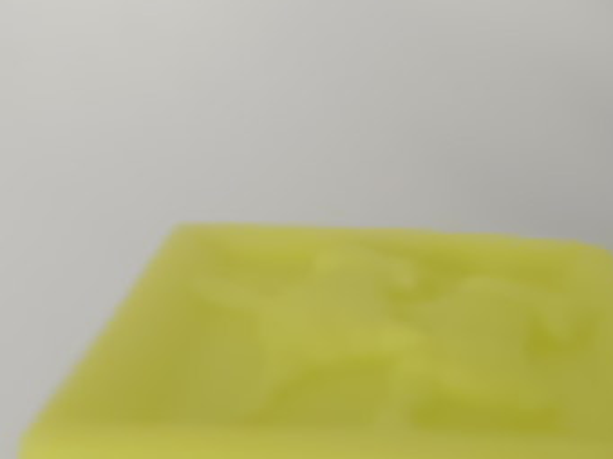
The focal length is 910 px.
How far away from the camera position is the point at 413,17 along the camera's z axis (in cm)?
34.5

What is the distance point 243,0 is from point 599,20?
0.441 feet

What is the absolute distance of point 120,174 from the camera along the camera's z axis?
0.372m

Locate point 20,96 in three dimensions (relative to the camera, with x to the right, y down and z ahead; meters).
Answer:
(-0.110, -0.051, 0.368)

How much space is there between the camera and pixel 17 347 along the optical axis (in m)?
0.396

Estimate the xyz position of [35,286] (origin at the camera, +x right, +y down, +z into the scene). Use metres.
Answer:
(-0.110, 0.023, 0.388)

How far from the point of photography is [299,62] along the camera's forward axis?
354 millimetres

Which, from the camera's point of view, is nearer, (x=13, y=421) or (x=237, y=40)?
(x=237, y=40)

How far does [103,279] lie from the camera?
15.13 inches

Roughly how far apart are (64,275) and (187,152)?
0.074m

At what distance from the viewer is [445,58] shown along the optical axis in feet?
1.140

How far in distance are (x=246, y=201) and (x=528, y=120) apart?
0.381 ft

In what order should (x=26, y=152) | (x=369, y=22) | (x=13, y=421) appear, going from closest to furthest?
(x=369, y=22), (x=26, y=152), (x=13, y=421)

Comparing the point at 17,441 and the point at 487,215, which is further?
the point at 17,441

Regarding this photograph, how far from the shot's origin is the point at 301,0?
1.140 ft

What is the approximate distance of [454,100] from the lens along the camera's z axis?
0.351 metres

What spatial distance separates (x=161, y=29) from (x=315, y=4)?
2.34 inches

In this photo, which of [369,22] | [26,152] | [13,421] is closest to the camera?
[369,22]

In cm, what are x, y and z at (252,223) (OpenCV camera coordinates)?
(-2.2, -0.3, 37.1)

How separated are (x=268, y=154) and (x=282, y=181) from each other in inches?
0.48

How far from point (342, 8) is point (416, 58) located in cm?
3.4

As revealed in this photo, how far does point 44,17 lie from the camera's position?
35.9 centimetres

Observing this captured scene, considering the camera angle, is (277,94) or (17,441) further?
(17,441)
